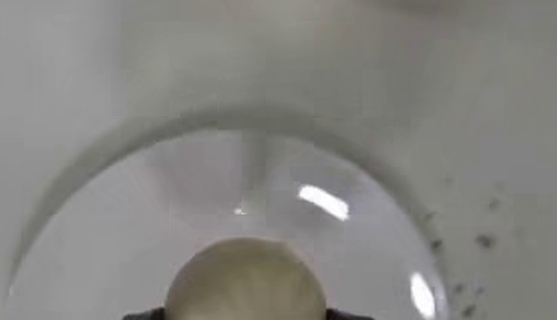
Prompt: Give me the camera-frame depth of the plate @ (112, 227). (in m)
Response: 0.323 metres.

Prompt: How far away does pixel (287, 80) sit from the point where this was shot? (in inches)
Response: 14.8 inches, roughly.

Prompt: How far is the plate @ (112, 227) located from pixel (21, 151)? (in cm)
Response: Somewhere around 8.2 centimetres.

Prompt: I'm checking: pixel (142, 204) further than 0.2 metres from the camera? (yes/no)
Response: Yes

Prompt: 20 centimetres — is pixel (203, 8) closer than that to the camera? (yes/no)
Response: No

